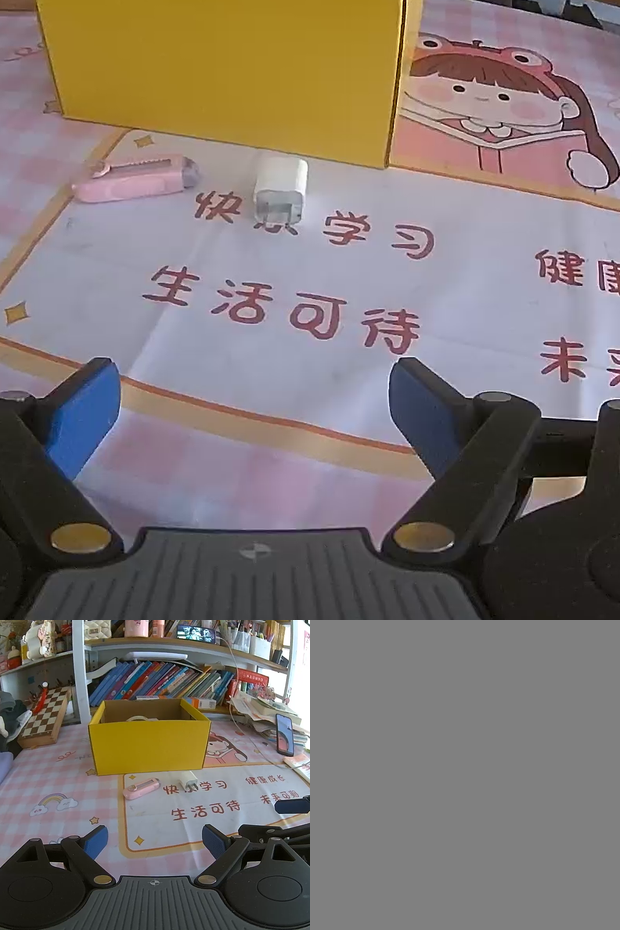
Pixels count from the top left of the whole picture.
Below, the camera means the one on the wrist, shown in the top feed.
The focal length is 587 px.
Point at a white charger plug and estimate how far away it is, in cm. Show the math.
Location: (281, 190)
Opposite edges: (276, 225), (283, 154)
Apparent size = √((283 − 276)² + (225 − 154)²) = 71 px
True size ≈ 4.0 cm
Depth = focal length × true size / apparent size = 587 × 4.0 / 71 = 33.1 cm
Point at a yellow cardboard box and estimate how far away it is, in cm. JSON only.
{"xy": [224, 52], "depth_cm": 33.3}
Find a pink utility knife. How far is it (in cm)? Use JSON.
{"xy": [137, 181], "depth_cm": 33.5}
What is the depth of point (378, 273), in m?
0.292
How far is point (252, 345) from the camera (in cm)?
26.3
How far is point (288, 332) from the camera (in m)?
0.268
